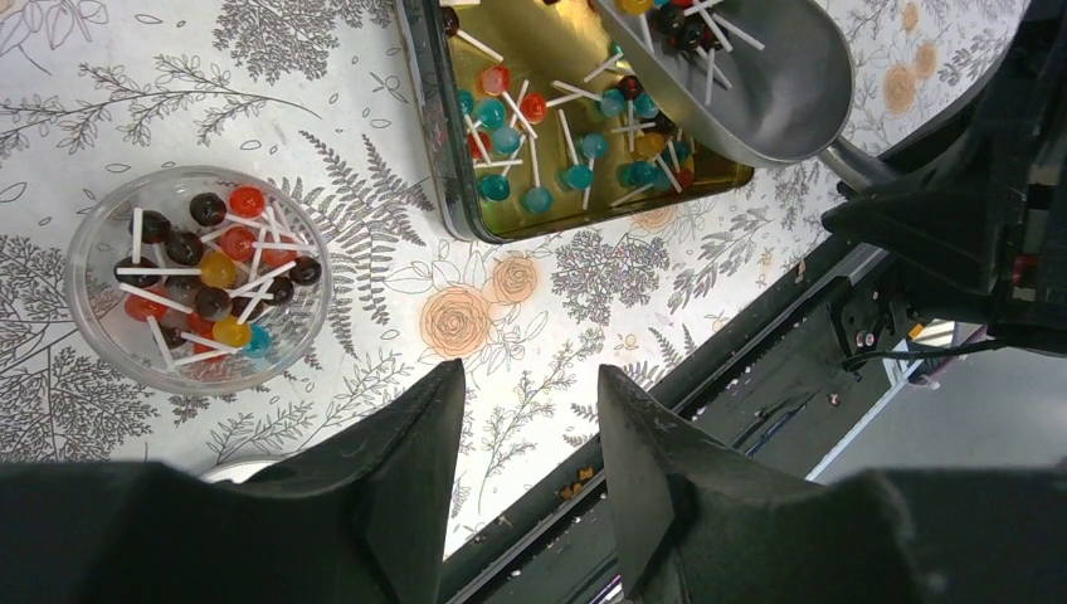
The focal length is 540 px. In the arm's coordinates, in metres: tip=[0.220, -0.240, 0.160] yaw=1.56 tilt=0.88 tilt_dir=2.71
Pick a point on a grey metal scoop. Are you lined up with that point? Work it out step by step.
Grey metal scoop: pixel (771, 122)
Spot straight below the gripper: (404, 319)
Gap right in the picture ≈ 0.163 m
Gap up in the picture ≈ 0.100 m
Picture right, in the arm's axes = (cos(yaw), sin(yaw)) = (cos(1.56), sin(1.56)) = (0.011, 1.000)
Picture up, in the arm's axes = (-sin(yaw), cos(yaw)) = (-1.000, 0.011)
Move = gap right · picture right + gap up · picture up = 0.163 · (0.011, 1.000) + 0.100 · (-1.000, 0.011) = (-0.098, 0.164) m
New position = tip + move = (0.220, -0.240) + (-0.098, 0.164) = (0.122, -0.076) m
Distance to move = √((-0.098)² + 0.164²) = 0.191 m
Lined up (within 0.02 m)? 0.191 ≥ 0.02, so no
